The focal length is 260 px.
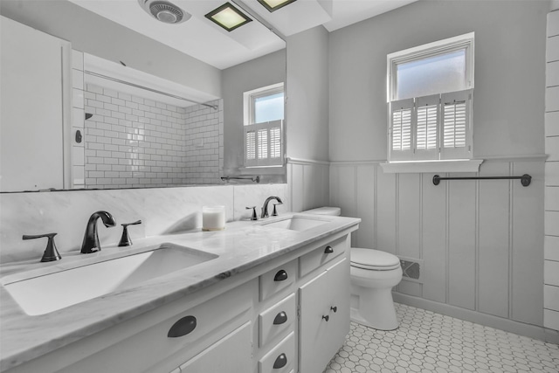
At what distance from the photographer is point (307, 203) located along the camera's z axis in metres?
2.41

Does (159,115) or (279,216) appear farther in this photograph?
(279,216)

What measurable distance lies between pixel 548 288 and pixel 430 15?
7.29 feet

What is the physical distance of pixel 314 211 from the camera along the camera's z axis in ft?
7.42

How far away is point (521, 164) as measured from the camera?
1853 millimetres

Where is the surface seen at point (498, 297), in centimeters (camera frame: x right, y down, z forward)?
(162, 82, 196)

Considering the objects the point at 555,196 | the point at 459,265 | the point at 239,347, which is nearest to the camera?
the point at 239,347

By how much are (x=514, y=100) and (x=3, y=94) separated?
8.88 ft

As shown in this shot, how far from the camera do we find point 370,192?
8.15ft

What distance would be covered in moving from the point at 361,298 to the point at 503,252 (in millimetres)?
1084

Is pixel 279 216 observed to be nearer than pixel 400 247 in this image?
Yes

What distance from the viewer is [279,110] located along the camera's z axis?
2.02m

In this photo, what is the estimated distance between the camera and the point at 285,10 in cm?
179

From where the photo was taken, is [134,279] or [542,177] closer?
[134,279]

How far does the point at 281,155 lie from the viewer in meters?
2.05

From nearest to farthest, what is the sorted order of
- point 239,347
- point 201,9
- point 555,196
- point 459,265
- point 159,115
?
1. point 239,347
2. point 159,115
3. point 201,9
4. point 555,196
5. point 459,265

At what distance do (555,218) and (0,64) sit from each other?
2846mm

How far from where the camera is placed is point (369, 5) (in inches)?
90.1

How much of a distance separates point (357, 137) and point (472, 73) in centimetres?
97

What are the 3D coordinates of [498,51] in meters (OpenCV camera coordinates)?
(1.59, -0.98, 1.92)

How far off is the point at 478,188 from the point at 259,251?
193 cm

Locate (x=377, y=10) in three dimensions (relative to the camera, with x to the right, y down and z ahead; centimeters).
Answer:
(87, -157, 236)

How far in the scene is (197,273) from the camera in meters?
0.71
